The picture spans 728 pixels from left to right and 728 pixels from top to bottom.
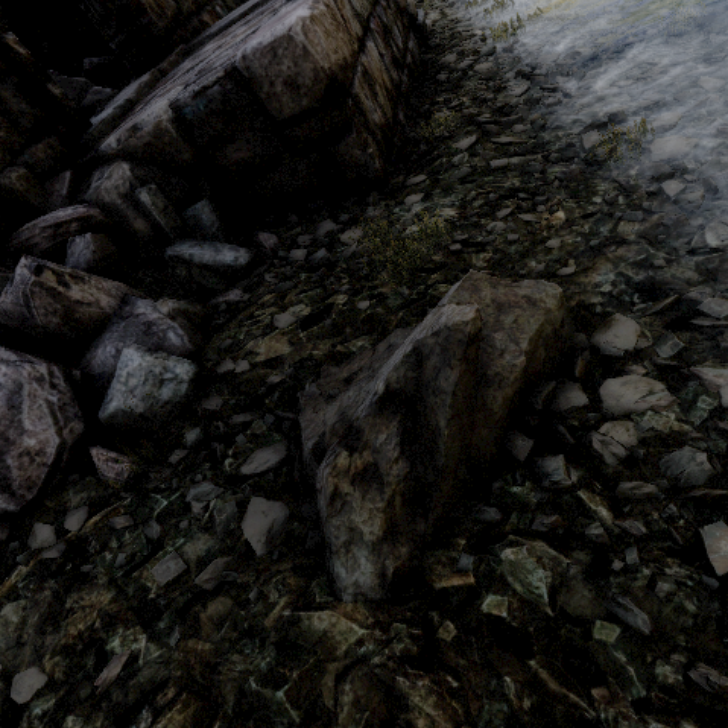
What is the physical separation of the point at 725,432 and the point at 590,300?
2.88 ft

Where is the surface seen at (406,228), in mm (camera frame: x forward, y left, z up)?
(3271, -291, 900)

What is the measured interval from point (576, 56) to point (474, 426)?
484cm

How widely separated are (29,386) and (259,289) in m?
1.37

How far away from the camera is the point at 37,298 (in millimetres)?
2751

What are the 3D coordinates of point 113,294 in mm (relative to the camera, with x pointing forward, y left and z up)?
(2934, 1465, 407)

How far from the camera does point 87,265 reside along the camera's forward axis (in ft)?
9.90

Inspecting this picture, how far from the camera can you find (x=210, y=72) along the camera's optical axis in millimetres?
3694

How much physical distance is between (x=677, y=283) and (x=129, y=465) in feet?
8.33

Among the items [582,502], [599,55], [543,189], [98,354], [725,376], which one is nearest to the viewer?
[582,502]

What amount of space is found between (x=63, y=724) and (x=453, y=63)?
6.97 meters

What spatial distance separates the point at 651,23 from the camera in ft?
16.4

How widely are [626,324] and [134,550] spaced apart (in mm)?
2206

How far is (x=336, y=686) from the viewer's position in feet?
4.46

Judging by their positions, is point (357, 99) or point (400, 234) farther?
point (357, 99)

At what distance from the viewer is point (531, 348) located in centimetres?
180

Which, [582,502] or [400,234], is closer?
[582,502]

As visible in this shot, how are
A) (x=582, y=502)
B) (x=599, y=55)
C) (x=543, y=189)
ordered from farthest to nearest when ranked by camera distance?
(x=599, y=55) → (x=543, y=189) → (x=582, y=502)

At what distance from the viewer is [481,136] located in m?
4.11

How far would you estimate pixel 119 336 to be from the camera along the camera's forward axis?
277 centimetres

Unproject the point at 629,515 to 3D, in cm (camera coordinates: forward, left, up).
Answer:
(147, -83, -48)

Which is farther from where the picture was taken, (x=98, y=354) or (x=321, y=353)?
(x=98, y=354)

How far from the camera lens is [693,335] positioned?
193 centimetres
